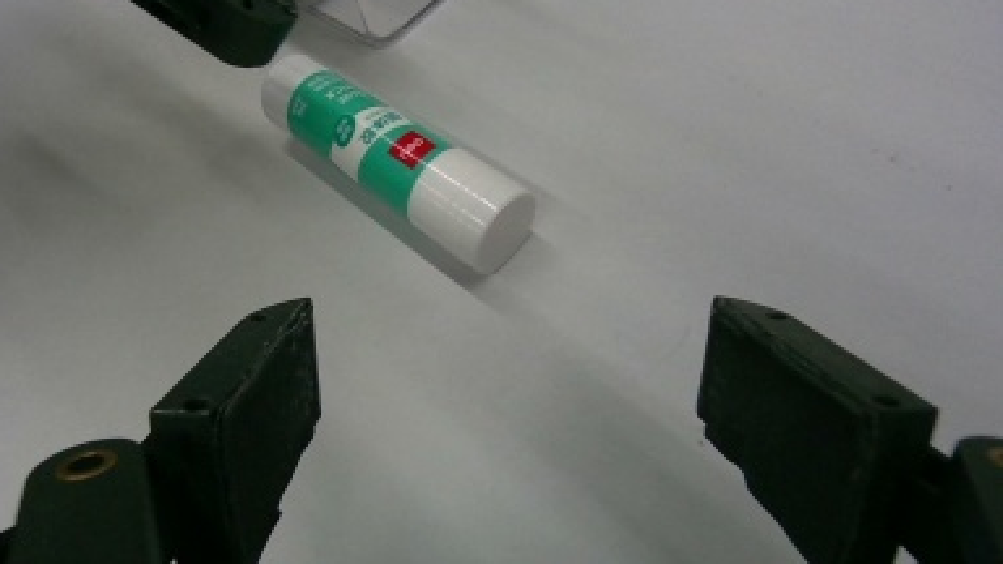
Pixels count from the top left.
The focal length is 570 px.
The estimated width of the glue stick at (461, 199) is 2.3cm.
